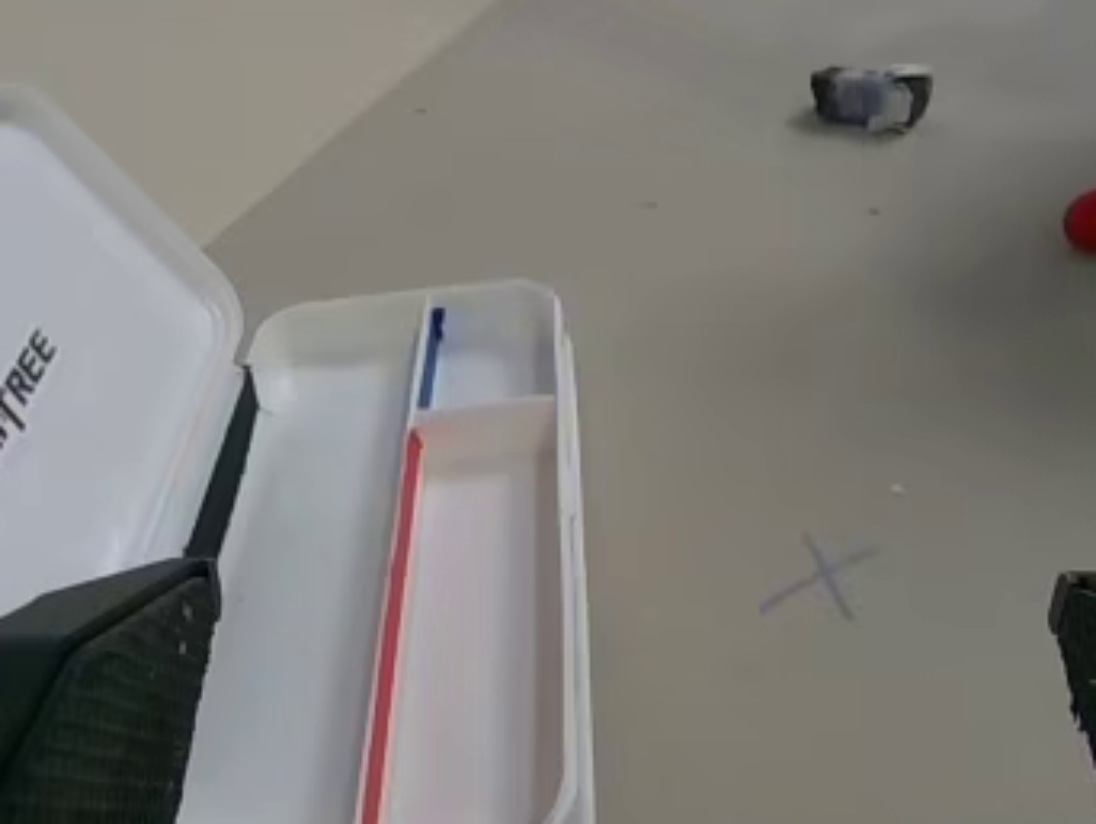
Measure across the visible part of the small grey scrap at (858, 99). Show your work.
Actual size ≈ 3.8 cm
Endpoints: (815, 99), (930, 99)
Size in pixels = 930 - 815 = 115 px
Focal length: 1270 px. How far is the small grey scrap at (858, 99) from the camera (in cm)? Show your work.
Distance from the camera = focal length · actual size / size in pixels = 1270 · 3.8 / 115 = 42.0 cm
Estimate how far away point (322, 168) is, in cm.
46.5
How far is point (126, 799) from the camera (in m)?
0.081
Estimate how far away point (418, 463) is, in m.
0.299
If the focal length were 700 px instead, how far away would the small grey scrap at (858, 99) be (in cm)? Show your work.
Distance from the camera = focal length · actual size / size in pixels = 700 · 3.8 / 115 = 23.1 cm
